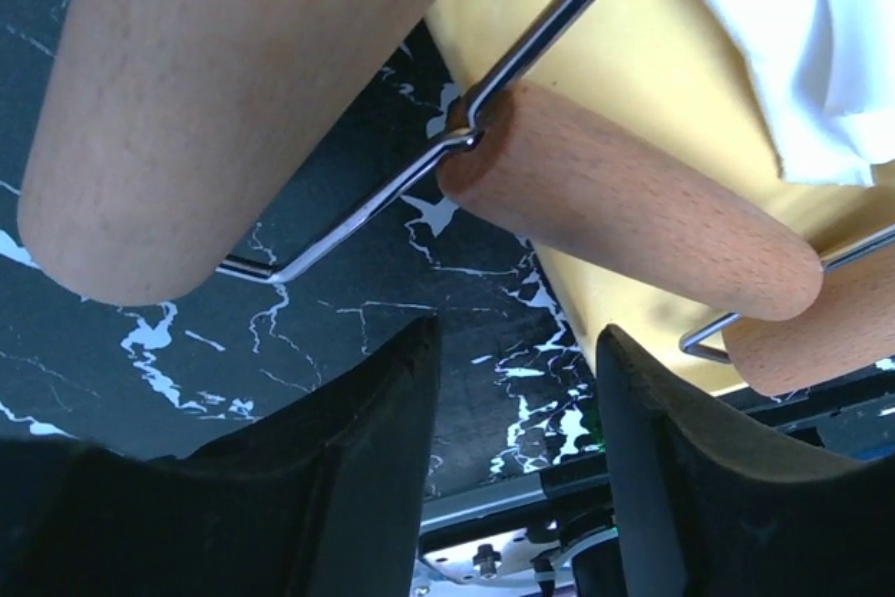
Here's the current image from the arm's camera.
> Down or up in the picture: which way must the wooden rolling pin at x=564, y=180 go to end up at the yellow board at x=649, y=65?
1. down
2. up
2
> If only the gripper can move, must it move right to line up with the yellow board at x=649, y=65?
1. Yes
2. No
1
